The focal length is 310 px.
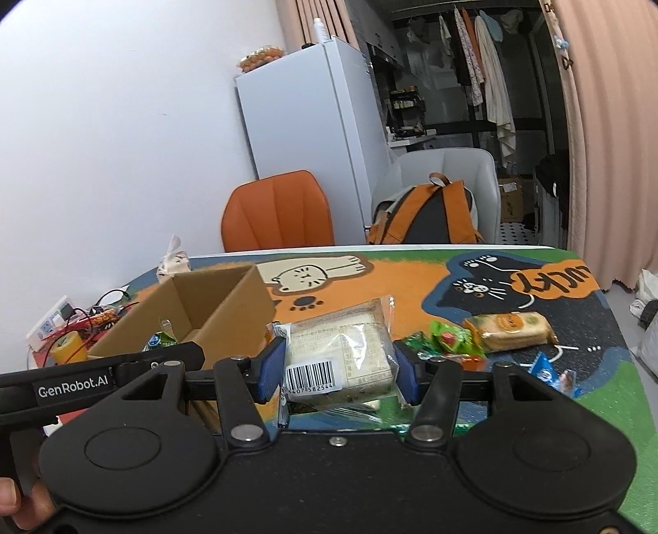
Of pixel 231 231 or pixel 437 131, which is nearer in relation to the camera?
pixel 231 231

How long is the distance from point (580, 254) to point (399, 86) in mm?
2587

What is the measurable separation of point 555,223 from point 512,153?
1.062 m

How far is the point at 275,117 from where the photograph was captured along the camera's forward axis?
48.26 inches

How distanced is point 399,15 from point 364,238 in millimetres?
2615

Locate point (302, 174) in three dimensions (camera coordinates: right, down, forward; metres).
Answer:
(-0.145, -0.404, 1.249)

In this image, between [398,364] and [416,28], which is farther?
[416,28]

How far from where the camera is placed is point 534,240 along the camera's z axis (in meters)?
2.097

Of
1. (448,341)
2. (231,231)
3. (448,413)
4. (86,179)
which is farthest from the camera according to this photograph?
(231,231)

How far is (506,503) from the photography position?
1.29 inches

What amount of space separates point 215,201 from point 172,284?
89.0 cm

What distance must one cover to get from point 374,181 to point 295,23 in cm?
114.7

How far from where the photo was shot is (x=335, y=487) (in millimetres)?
42

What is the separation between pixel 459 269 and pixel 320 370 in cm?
41.2

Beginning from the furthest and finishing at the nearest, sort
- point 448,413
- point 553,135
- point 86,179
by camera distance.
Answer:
point 553,135 → point 86,179 → point 448,413

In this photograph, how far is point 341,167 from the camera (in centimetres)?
123.1

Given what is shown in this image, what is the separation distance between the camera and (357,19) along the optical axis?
1431 mm

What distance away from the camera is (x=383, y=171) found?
4.727ft

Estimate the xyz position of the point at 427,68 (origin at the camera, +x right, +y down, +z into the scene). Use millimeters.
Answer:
(1008, -2250, 2789)

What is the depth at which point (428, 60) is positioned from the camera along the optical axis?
108.15 inches

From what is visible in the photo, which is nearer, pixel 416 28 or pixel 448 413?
pixel 448 413

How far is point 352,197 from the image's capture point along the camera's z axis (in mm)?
1271

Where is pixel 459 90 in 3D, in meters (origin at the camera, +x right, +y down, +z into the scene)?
(1.312, -1.927, 2.705)
